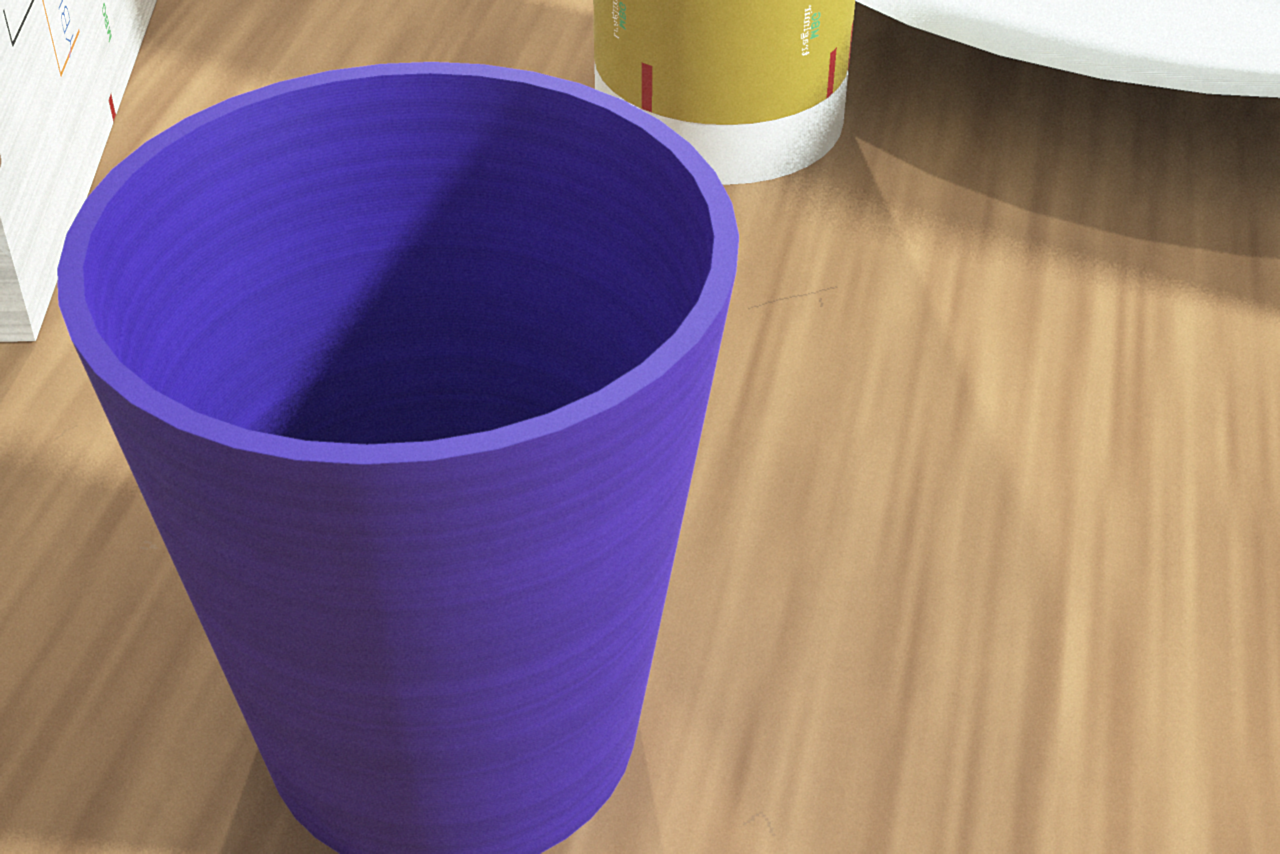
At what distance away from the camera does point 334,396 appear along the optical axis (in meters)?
0.27

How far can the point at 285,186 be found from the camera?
249 millimetres

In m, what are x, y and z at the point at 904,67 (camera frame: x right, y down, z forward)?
(0.063, -0.085, 0.426)

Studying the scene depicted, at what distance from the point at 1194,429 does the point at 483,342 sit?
140mm

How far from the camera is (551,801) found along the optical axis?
25.1cm

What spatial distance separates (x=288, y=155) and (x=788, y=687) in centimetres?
11.3

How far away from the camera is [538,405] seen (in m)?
0.27

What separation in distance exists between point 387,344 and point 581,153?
4.5 centimetres

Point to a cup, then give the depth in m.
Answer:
[407, 317], 0.267 m

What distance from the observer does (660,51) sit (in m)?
0.37

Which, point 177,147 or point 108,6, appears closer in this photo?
point 177,147

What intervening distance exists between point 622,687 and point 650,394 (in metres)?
0.06

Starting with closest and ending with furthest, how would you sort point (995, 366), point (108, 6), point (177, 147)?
point (177, 147), point (995, 366), point (108, 6)

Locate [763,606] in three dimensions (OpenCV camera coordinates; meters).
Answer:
(0.020, 0.030, 0.297)

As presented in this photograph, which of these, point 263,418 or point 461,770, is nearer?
point 461,770

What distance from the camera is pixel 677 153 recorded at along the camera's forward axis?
23.1 cm

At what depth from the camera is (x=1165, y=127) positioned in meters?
0.41

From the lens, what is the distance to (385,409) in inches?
10.81
